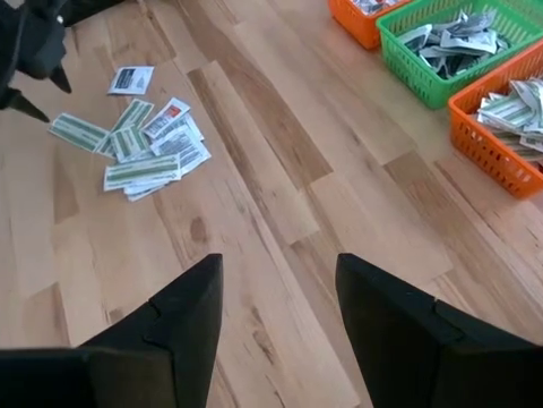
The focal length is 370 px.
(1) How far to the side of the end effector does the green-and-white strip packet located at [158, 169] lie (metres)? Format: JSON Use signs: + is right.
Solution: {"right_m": -0.11}
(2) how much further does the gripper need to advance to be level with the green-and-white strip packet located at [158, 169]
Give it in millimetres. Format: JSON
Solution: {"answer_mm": 305}
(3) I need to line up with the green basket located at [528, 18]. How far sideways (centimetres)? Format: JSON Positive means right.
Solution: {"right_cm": 28}
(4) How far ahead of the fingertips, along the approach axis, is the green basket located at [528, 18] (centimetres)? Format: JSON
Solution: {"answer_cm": 33}
